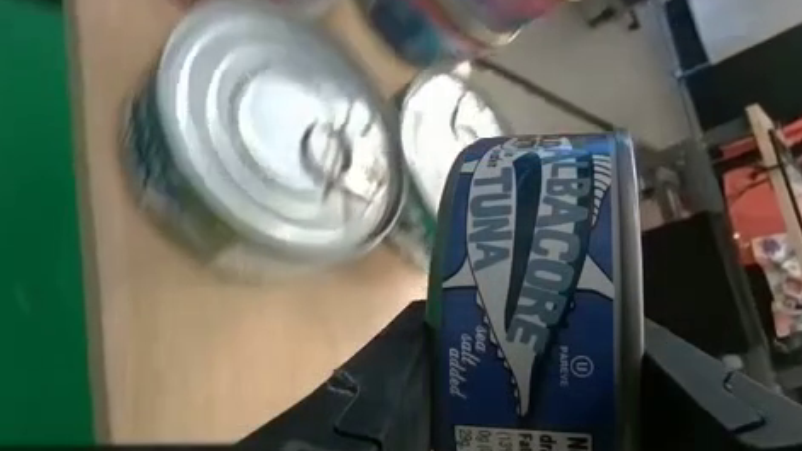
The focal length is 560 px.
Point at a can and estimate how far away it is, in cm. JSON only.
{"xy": [535, 288], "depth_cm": 8.6}
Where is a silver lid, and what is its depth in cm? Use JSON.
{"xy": [278, 121], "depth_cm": 16.5}
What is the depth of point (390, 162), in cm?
19.7
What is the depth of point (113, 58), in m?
0.163
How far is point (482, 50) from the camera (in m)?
0.266
